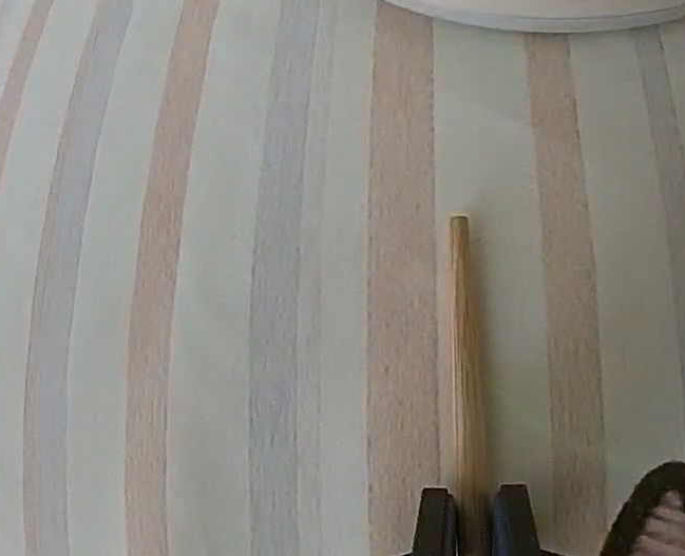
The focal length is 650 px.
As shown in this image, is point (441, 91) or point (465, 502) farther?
point (441, 91)

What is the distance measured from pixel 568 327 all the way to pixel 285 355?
0.060 m

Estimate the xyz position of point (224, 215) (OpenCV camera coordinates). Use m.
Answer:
(-0.029, -0.015, 0.154)

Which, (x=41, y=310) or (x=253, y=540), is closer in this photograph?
(x=253, y=540)

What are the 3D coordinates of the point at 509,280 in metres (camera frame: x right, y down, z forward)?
(0.034, 0.000, 0.130)

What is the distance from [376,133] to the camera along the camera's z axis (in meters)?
0.148

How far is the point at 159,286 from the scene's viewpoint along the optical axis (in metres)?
0.154

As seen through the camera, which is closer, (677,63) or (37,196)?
(677,63)

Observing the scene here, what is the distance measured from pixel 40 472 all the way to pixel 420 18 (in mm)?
150

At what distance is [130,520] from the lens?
14.1 centimetres

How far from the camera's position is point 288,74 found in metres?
0.160

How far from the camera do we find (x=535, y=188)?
13.4cm

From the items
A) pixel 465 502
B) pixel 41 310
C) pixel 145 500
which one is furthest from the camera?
pixel 41 310

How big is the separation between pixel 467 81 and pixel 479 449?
3.29 inches

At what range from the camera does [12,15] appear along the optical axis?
0.691 ft

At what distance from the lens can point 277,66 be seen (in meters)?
0.162

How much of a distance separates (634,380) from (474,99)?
0.237 ft

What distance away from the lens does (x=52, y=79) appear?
0.622 ft

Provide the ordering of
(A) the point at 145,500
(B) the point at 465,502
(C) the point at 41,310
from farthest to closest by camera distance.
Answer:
(C) the point at 41,310
(A) the point at 145,500
(B) the point at 465,502

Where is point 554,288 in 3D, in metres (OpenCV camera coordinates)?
(0.043, 0.002, 0.127)

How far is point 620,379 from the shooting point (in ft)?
0.389

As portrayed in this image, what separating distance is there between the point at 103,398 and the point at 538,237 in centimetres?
10.9
